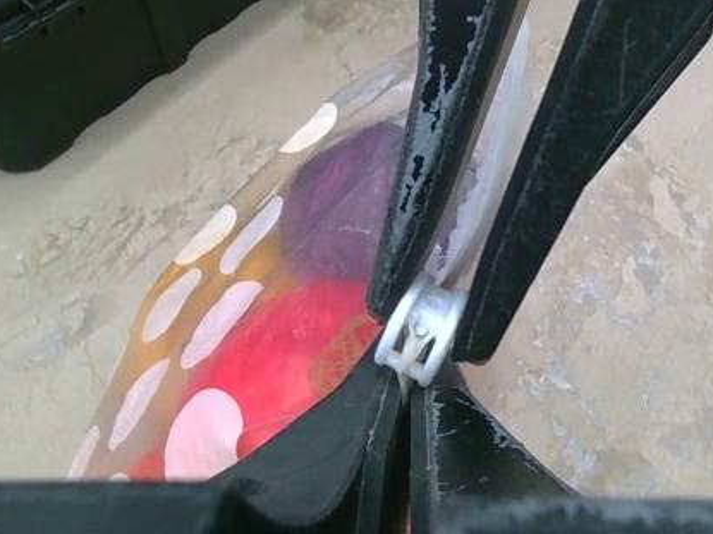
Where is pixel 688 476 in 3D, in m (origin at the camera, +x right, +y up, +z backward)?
(0.164, -0.104, -0.354)

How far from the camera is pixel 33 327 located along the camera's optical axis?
42.7cm

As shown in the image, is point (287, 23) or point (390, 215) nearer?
point (390, 215)

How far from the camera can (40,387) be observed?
15.97 inches

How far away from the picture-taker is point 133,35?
0.496 m

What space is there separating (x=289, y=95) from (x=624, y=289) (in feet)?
0.878

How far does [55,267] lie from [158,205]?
0.068 metres

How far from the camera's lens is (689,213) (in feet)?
1.471

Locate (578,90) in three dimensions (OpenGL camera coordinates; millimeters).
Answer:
(27, 21, -86)

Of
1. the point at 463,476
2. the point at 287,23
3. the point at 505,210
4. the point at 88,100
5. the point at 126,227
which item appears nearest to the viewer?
the point at 463,476

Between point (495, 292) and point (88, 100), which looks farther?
point (88, 100)

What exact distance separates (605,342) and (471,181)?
0.316m

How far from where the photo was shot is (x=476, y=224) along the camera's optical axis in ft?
0.364

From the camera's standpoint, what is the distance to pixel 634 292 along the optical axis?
0.418 metres

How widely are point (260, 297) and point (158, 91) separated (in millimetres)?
380

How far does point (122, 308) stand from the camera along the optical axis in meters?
0.431

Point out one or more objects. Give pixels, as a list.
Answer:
- bag (217, 236)

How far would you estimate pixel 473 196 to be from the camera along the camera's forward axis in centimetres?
11.2
